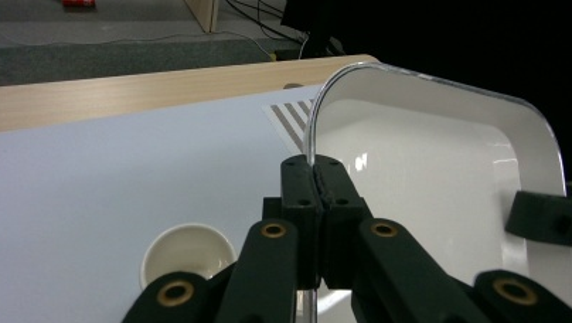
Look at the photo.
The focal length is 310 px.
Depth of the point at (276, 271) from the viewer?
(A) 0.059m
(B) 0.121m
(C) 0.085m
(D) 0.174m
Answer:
A
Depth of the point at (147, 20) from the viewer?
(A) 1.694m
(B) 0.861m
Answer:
A
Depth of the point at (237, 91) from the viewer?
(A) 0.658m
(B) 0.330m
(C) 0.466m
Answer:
C
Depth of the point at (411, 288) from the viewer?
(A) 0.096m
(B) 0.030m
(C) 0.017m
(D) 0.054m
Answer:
D
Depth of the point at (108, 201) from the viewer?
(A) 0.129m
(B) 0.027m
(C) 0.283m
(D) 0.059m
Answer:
C
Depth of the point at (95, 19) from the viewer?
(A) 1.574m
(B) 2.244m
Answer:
A
